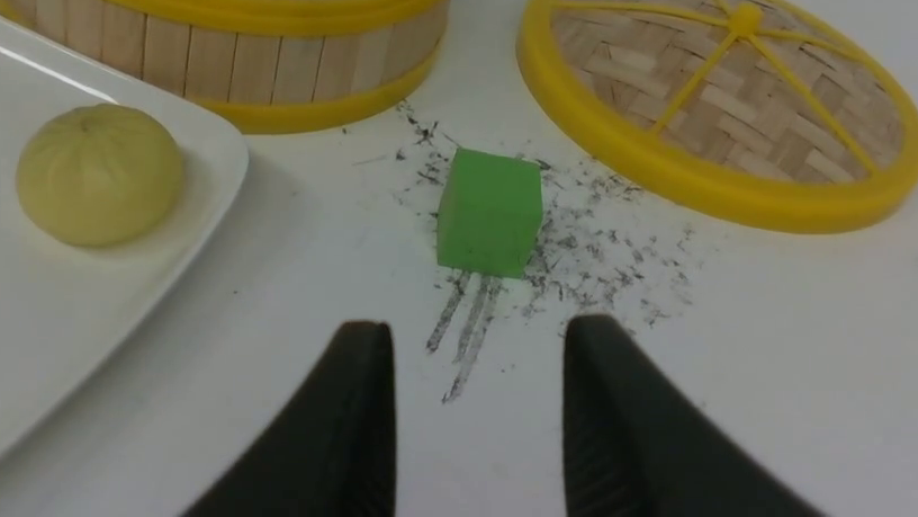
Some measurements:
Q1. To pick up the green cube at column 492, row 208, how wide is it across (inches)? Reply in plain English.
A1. To fit around the green cube at column 492, row 208, the fingers should spread 1.6in.

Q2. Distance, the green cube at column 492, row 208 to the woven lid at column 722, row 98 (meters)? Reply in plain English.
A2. The direct distance between the green cube at column 492, row 208 and the woven lid at column 722, row 98 works out to 0.165m.

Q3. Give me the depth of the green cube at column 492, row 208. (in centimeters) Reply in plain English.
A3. The depth of the green cube at column 492, row 208 is 38.9cm.

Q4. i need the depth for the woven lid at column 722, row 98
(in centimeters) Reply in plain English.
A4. The depth of the woven lid at column 722, row 98 is 49.5cm.

